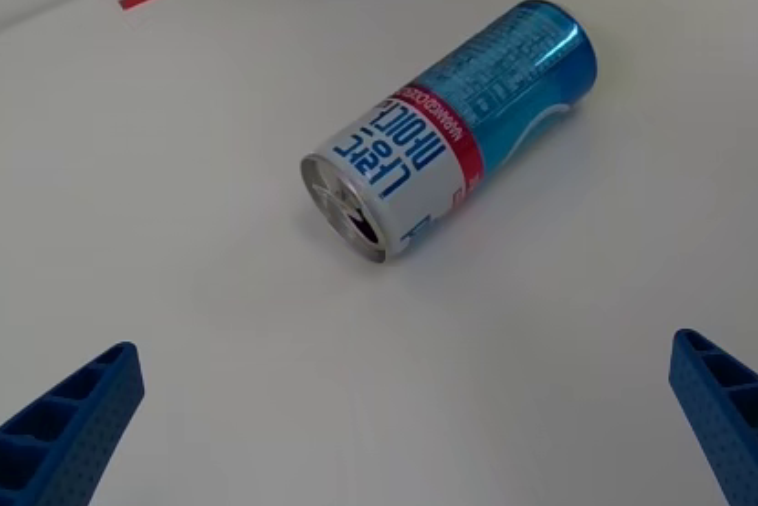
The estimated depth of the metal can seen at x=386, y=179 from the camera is 26.4 cm.
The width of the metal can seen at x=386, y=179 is 5.0 cm.
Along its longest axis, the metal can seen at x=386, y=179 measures 13.7 cm.
